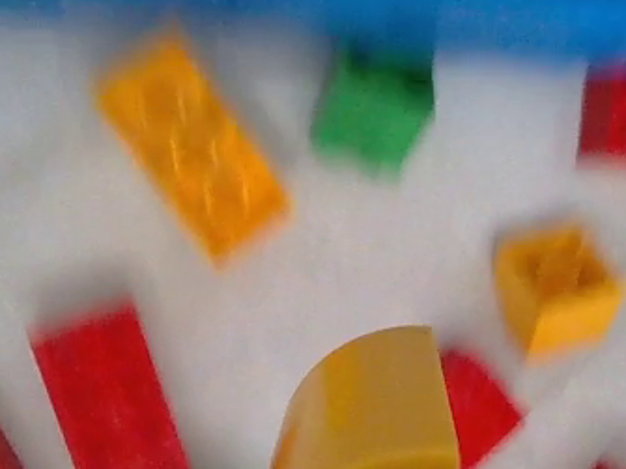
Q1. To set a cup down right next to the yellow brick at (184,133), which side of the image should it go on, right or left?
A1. Left

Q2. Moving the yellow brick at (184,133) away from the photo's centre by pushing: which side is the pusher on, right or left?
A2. Right

